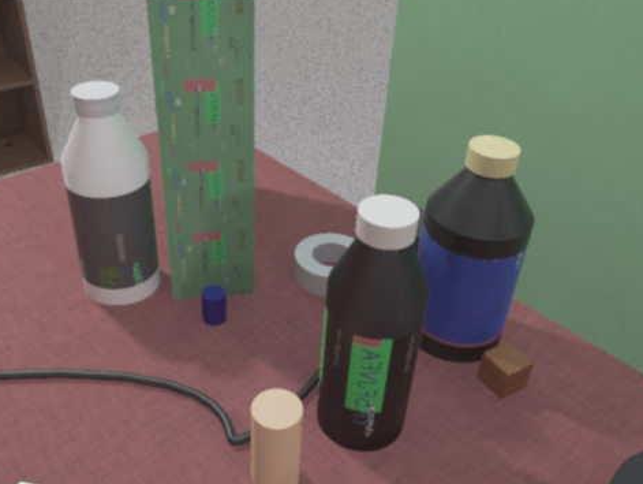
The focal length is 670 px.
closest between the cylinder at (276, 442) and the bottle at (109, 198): The cylinder.
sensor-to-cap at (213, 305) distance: 18 inches.
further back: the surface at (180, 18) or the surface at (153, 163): The surface at (153, 163).
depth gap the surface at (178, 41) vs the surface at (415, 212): 2 inches.
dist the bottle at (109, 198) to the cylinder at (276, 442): 8 inches.
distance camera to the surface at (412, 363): 15 inches.
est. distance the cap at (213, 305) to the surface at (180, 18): 8 inches.
